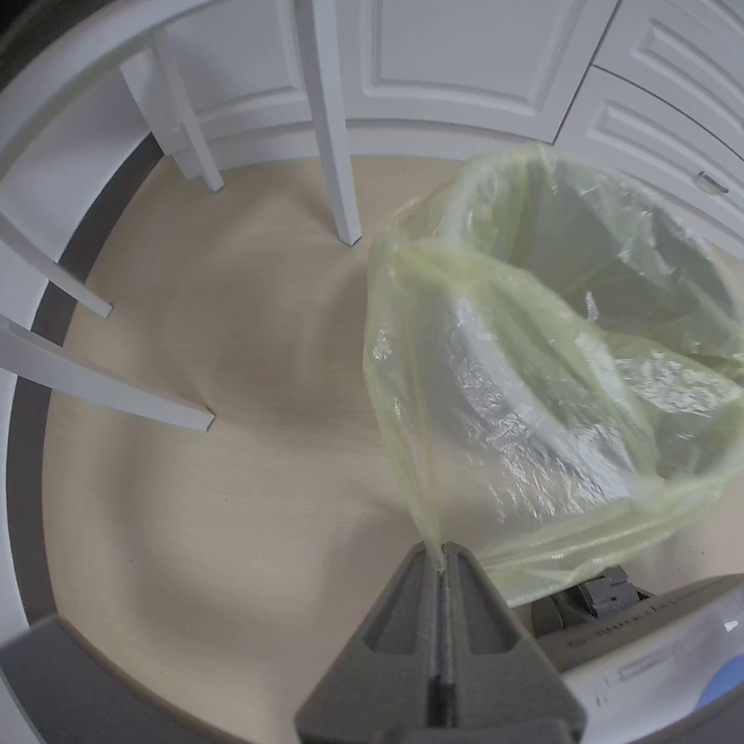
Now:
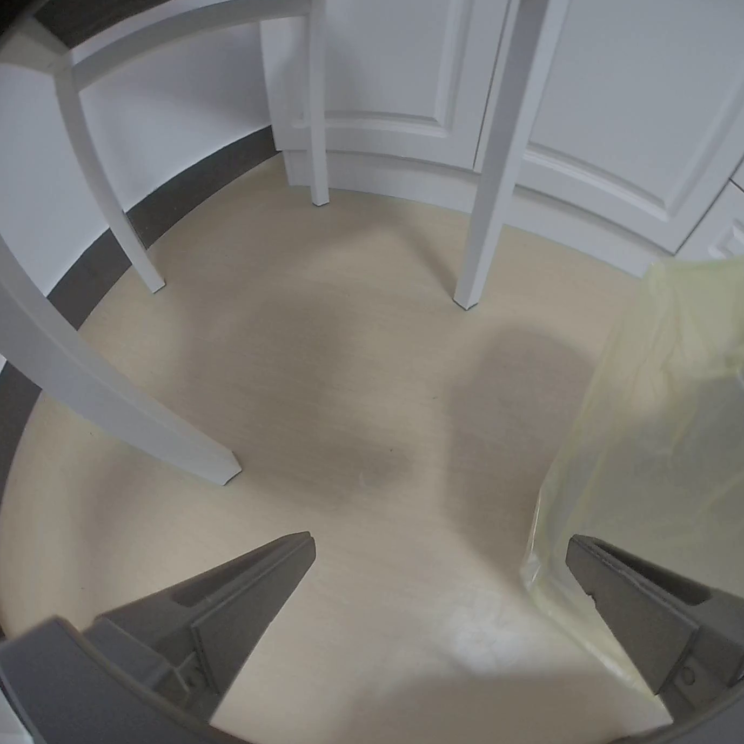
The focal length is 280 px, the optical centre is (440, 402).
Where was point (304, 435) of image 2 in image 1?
[251, 377]
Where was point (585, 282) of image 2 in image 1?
hidden
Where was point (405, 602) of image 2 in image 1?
[346, 470]
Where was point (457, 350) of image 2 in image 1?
[350, 280]
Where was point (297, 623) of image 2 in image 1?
[280, 507]
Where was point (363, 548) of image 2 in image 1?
[309, 440]
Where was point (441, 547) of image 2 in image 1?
[361, 425]
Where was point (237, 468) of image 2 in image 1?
[211, 416]
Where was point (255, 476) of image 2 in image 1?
[225, 417]
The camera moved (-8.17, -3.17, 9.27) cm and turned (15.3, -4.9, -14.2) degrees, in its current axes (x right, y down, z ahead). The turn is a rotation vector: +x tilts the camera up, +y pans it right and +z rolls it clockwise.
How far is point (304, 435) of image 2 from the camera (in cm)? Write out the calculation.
Match in image 1: (251, 377)
Lens distortion: too large to triangulate
Depth by eye ≈ 25.2 cm
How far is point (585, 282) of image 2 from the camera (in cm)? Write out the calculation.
Match in image 1: hidden, so can't triangulate
Depth by eye ≈ 42.9 cm
